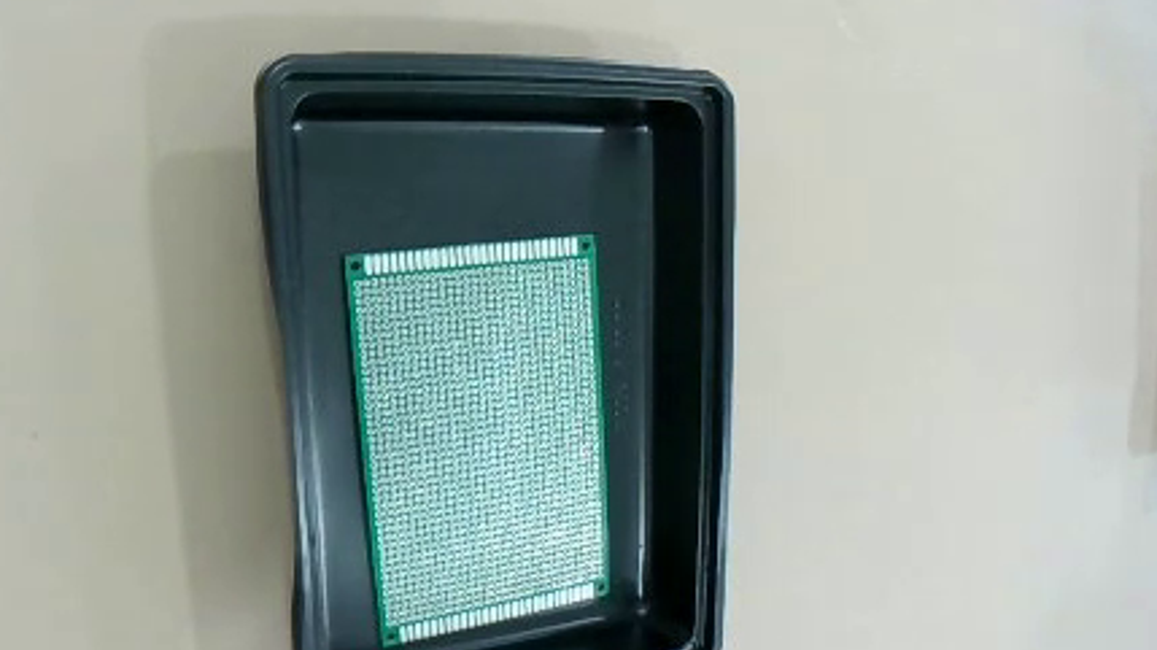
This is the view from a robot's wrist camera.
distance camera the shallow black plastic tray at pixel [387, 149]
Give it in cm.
27.0
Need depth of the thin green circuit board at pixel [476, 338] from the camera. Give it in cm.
28.8
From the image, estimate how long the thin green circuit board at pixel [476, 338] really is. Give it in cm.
11.8
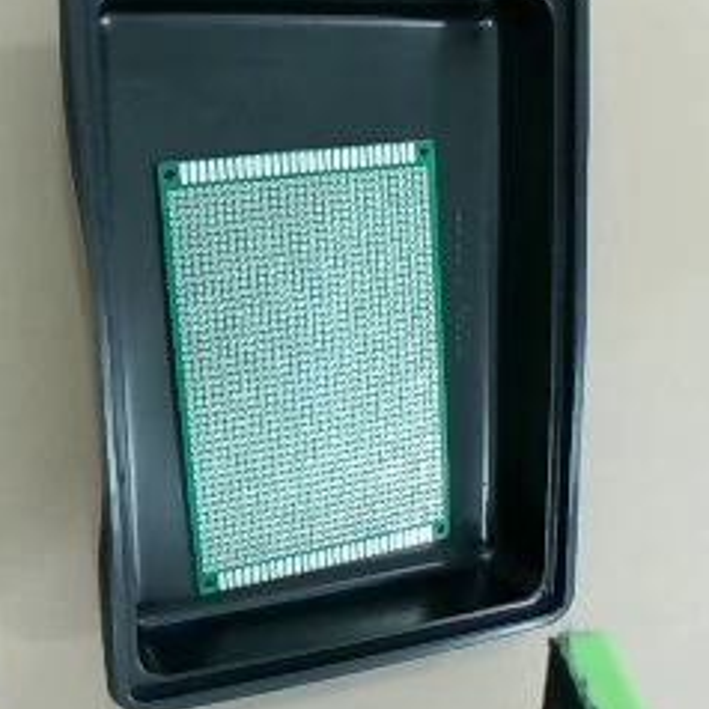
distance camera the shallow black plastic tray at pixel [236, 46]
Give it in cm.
27.3
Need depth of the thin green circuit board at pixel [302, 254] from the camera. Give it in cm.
28.8
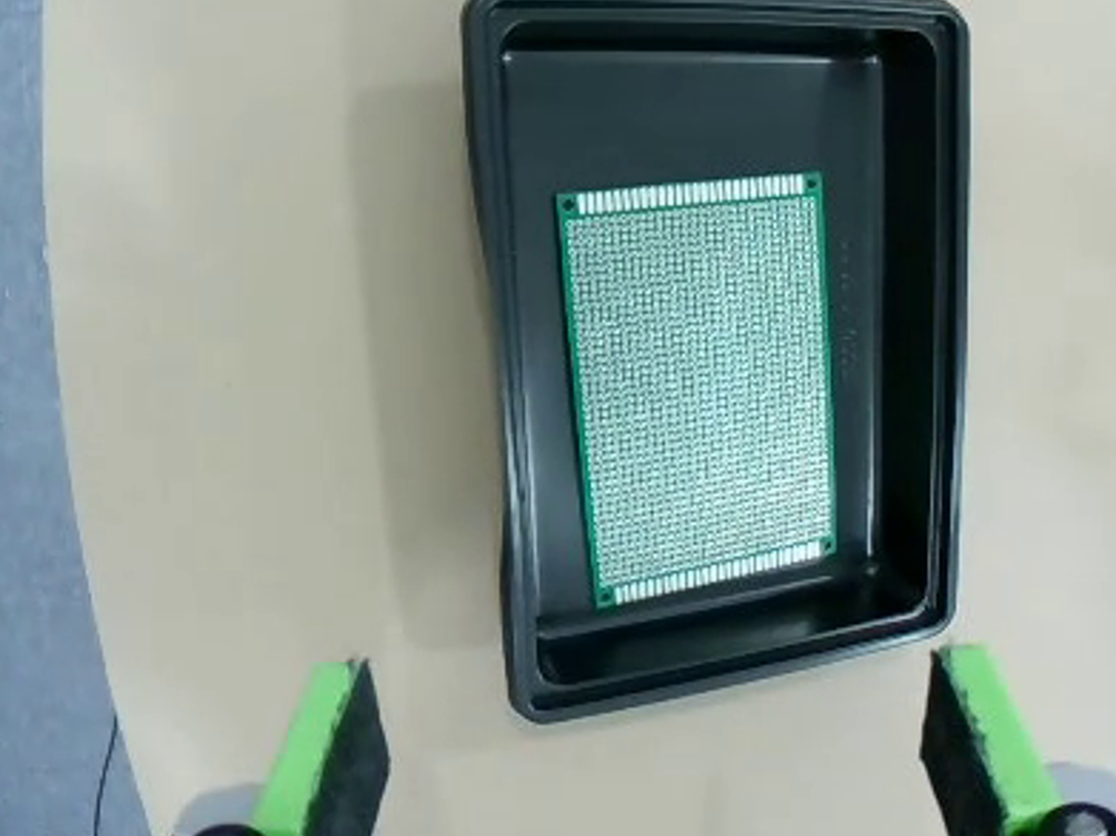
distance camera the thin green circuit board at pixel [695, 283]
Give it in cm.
28.8
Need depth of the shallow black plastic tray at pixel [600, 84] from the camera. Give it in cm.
27.0
